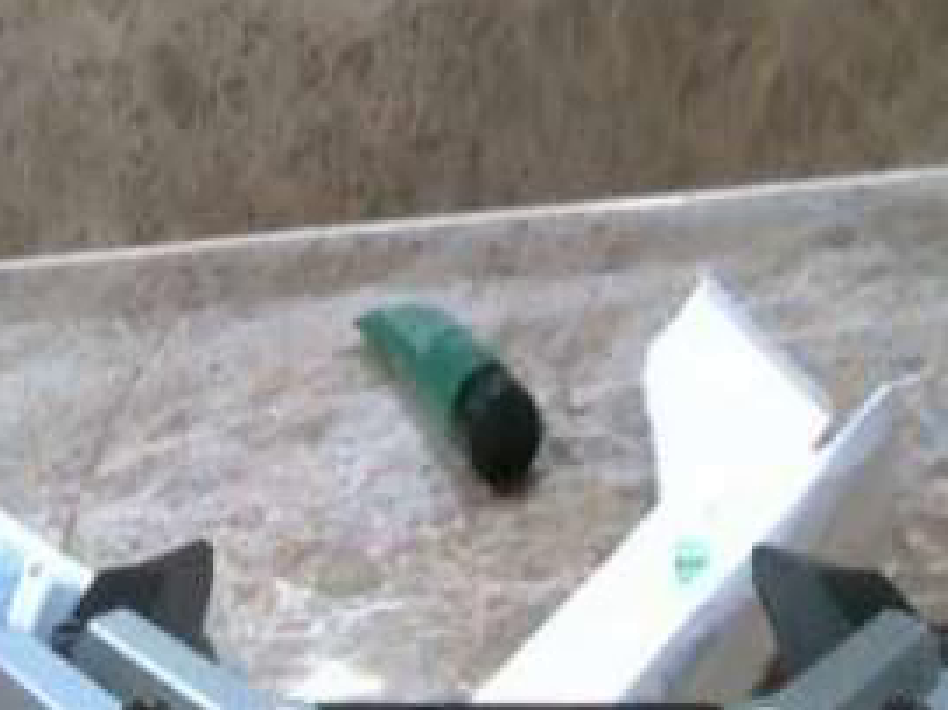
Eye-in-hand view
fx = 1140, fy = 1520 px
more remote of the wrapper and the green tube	the green tube
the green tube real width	1 inch
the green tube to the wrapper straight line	4 inches
